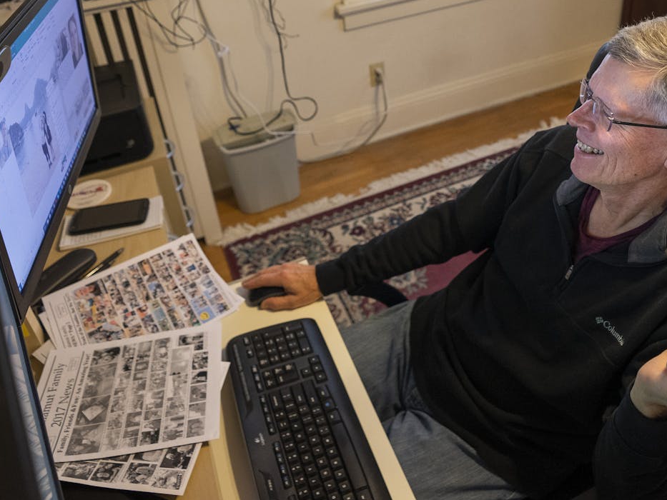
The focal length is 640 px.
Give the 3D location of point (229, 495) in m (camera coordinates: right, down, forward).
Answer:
(-0.14, 0.34, 0.92)

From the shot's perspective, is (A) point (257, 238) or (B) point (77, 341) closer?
(B) point (77, 341)

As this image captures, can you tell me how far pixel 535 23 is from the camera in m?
3.10

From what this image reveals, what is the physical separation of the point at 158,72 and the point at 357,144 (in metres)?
1.11

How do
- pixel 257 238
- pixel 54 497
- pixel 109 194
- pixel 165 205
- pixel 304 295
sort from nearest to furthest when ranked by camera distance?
pixel 54 497 → pixel 304 295 → pixel 109 194 → pixel 165 205 → pixel 257 238

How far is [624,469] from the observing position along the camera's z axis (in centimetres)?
85

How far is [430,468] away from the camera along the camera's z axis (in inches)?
43.2

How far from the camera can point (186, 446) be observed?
926mm

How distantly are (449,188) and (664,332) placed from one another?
1.78 meters

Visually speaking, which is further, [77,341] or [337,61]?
[337,61]

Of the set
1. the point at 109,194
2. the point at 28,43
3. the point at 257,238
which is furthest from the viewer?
the point at 257,238

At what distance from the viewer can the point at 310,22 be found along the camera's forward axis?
263cm

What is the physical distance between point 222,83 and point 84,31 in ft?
4.22

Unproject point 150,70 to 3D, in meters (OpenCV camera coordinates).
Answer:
(-0.60, -0.59, 2.15)

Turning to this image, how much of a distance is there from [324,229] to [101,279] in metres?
1.37

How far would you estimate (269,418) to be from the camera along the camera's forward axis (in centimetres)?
100

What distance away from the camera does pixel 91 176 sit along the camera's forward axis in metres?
1.70

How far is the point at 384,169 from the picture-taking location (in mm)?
2847

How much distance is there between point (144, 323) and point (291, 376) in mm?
276

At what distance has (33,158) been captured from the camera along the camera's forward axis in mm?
1023

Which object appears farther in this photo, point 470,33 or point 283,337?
point 470,33

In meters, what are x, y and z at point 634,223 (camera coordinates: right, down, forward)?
(0.49, -0.04, 1.01)

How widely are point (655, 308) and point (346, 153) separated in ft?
7.15
